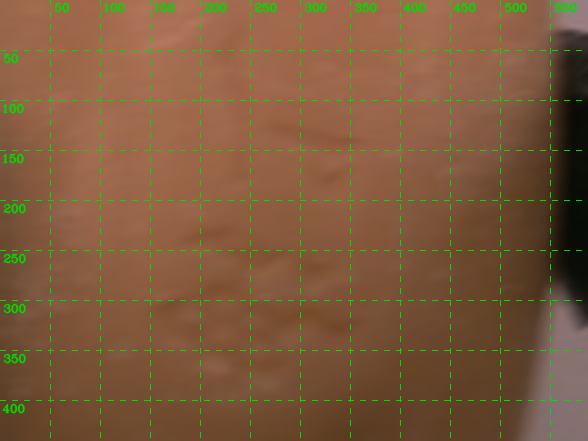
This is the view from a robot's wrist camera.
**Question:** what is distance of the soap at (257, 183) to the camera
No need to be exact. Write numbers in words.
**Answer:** eight centimetres

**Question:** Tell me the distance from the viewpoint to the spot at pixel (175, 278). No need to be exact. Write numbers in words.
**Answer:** eight centimetres

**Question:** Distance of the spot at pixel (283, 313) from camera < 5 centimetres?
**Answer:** no

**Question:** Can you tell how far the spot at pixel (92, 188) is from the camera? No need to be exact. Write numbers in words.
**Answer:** eight centimetres

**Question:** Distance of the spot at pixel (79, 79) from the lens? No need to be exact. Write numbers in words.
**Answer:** eight centimetres

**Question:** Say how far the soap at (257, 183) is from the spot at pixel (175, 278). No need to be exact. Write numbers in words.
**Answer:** one centimetre

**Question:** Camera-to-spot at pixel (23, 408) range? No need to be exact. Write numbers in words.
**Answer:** eight centimetres

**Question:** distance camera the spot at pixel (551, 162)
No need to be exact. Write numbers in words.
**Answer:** nine centimetres

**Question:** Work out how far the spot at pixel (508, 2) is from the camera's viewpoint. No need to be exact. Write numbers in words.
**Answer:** nine centimetres

